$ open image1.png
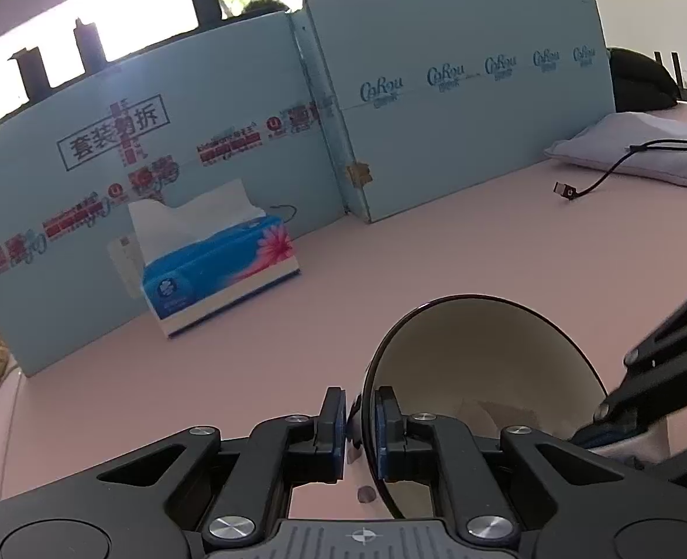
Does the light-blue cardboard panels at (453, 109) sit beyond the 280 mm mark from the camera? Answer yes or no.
Yes

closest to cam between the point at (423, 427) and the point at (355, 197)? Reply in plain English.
The point at (423, 427) is nearer the lens.

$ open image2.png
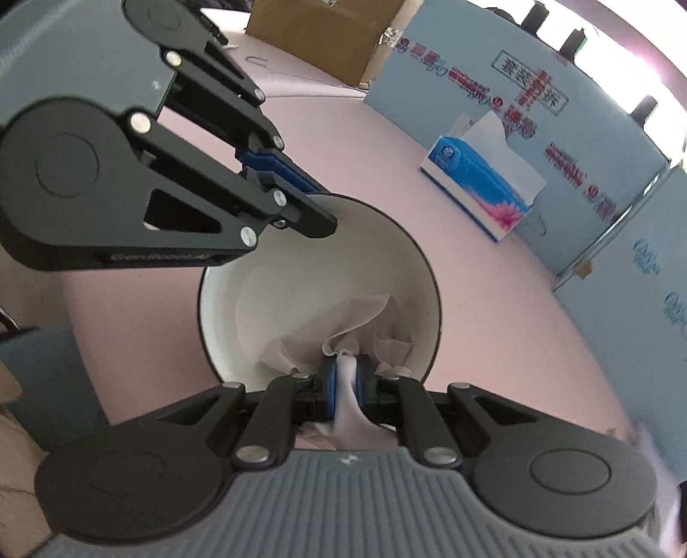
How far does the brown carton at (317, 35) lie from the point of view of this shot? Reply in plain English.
That's 570 mm.

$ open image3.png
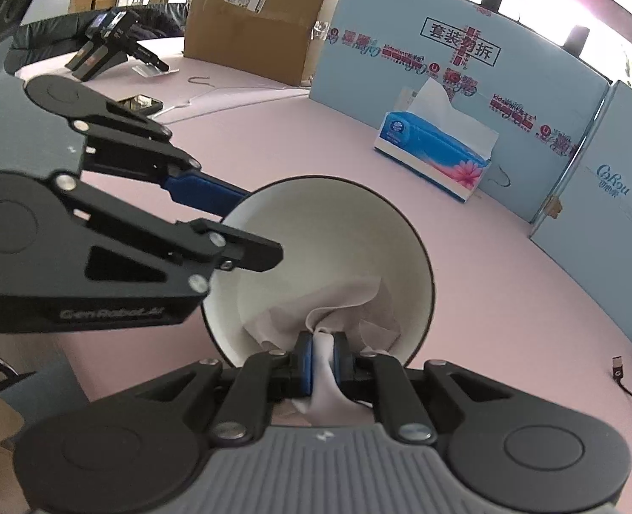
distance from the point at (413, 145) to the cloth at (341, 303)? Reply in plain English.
Looks like 341 mm.

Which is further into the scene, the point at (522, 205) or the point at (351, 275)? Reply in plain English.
Farther: the point at (522, 205)

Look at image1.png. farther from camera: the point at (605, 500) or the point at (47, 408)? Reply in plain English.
Looks like the point at (47, 408).

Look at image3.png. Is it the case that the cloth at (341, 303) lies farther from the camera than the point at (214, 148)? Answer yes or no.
No

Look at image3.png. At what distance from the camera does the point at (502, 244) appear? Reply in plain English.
I'd estimate 359 mm.

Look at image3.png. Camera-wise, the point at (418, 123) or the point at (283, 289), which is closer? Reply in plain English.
The point at (283, 289) is nearer the lens.

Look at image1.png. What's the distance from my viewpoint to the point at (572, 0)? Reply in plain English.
The camera is 508 mm from the point at (572, 0).

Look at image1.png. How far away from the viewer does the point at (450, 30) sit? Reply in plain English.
Roughly 475 mm from the viewpoint.

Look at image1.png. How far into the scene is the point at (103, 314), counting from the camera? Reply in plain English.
It's roughly 479 mm from the lens.

